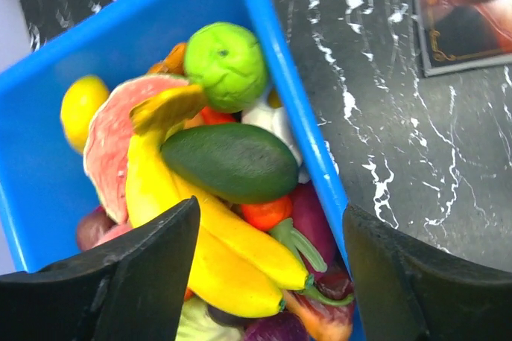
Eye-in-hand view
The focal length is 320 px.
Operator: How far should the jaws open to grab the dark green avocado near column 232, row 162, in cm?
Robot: Approx. 5.4cm
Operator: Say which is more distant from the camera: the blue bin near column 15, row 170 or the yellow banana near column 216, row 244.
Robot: The blue bin
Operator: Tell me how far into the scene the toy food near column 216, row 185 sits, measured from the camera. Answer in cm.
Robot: Approx. 22.0cm
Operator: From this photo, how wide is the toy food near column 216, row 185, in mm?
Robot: Approx. 56mm
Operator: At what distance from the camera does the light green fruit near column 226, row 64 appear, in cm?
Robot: Approx. 22.7cm
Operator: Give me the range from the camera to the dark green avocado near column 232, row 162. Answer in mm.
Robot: Approx. 215mm
